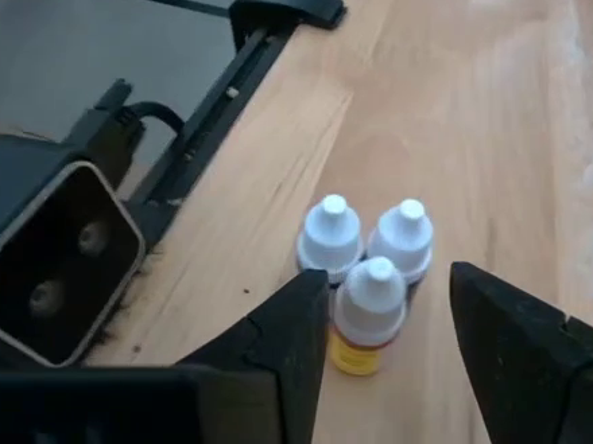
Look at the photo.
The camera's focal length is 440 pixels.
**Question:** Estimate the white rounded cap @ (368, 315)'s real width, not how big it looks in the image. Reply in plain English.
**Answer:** The span of the white rounded cap @ (368, 315) from edge to edge is 1.7cm.

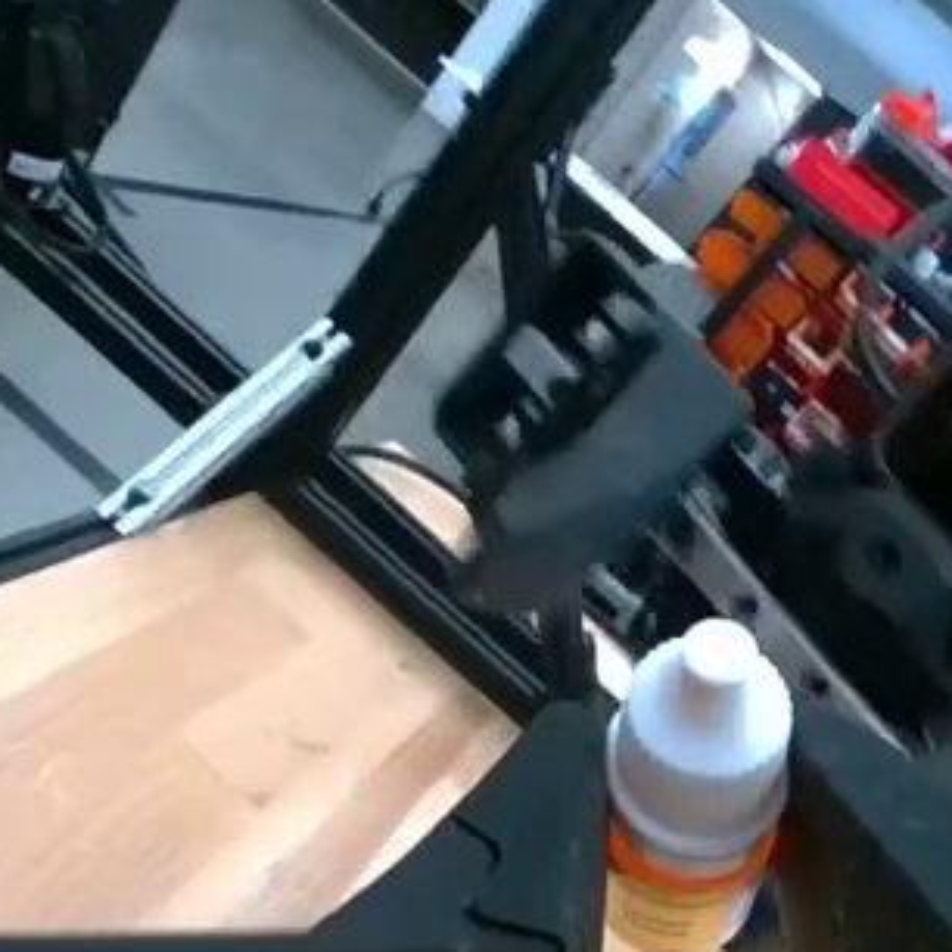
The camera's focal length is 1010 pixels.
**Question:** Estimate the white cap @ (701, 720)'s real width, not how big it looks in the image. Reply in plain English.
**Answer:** The span of the white cap @ (701, 720) from edge to edge is 1.6cm.

